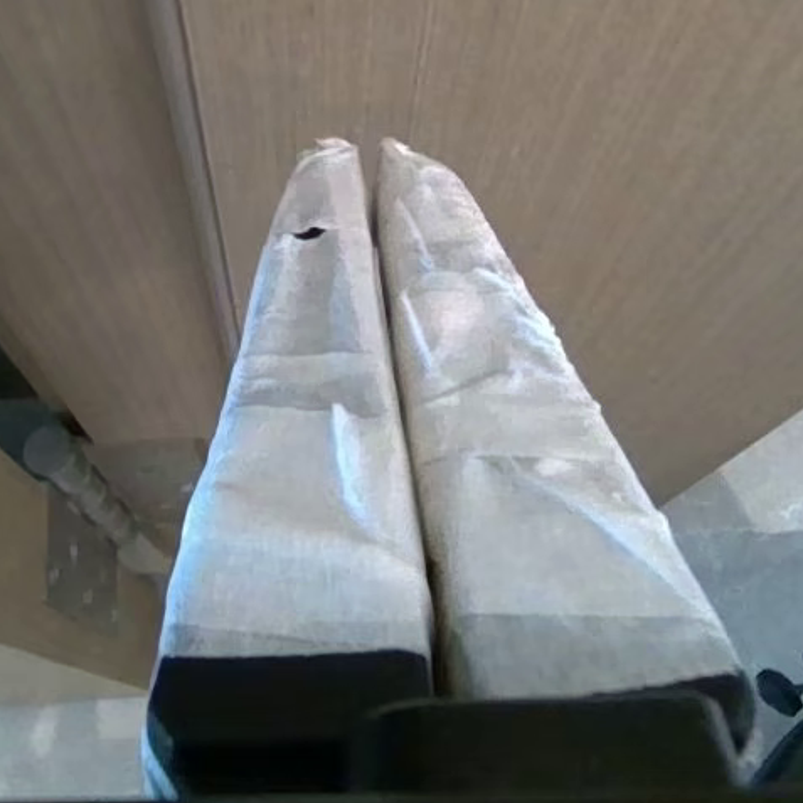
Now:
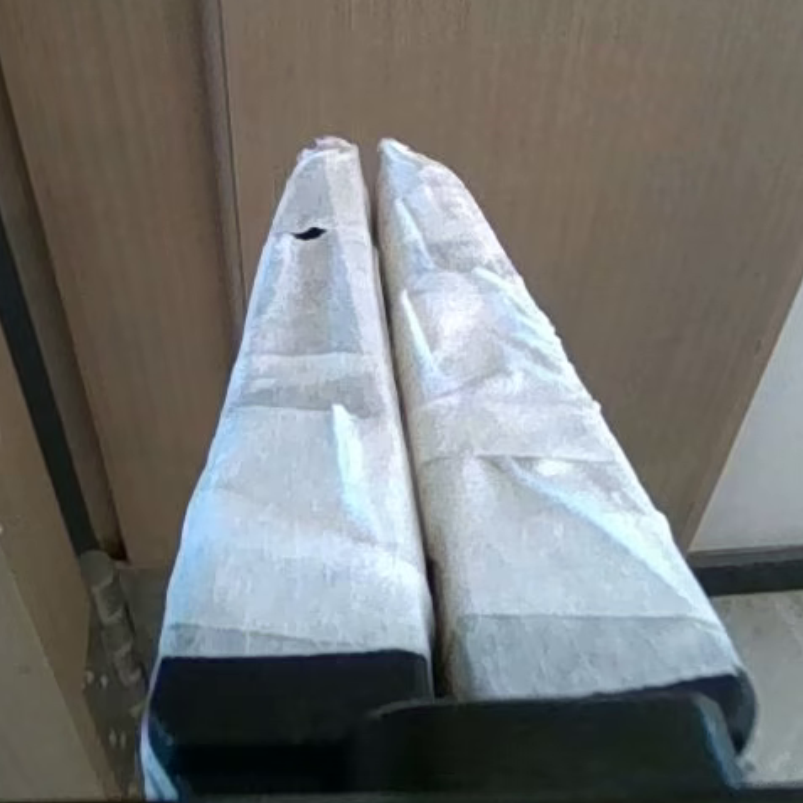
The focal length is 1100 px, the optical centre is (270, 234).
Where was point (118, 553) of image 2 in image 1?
[75, 429]
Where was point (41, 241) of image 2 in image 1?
out of view
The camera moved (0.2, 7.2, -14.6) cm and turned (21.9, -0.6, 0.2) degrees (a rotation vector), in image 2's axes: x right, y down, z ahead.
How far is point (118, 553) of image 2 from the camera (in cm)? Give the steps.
Same point in image 1: (75, 429)
Lens distortion: small
Without the rotation = (75, 429) rotated by (-21.9, 0.6, -0.2) degrees = (58, 920)
Shift in y = 920 - 553 = 367 px
Pixels from centre = 920 - 234 = 686 px
Depth = (focal length * move down - pixels from centre * move ahead) / shift = (1100 * 7.2 - 686 * (-14.6)) / 367 = (7920 - (-10015.6)) / 367 = 17935.6 / 367 = 48.9 cm
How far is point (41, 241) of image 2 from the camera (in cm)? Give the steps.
Same point in image 1: out of view, so can't triangulate
Depth ~ 35.7 cm
